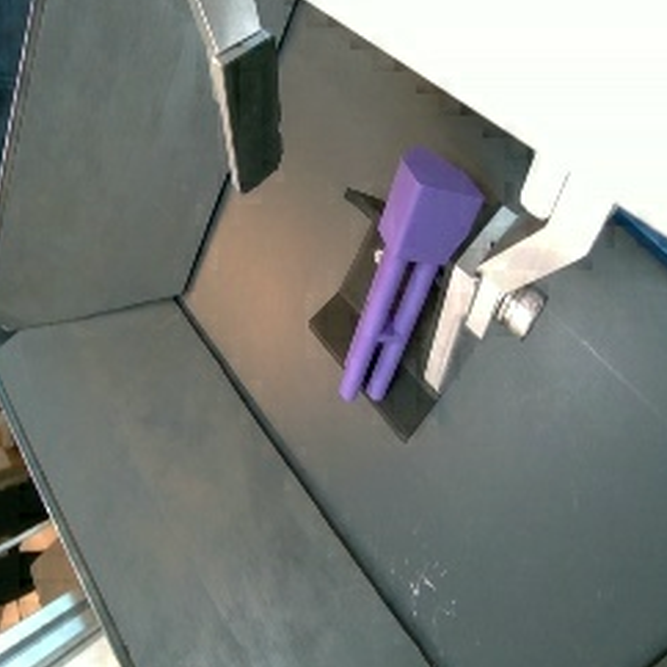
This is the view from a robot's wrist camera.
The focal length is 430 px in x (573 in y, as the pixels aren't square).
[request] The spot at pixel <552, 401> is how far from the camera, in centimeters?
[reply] About 33.7 cm
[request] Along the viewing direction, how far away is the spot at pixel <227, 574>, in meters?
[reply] About 0.415 m
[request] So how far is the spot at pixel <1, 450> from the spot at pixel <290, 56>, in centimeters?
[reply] About 240.6 cm
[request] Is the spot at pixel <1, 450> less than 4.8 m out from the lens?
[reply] Yes
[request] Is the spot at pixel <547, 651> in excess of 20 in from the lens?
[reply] No
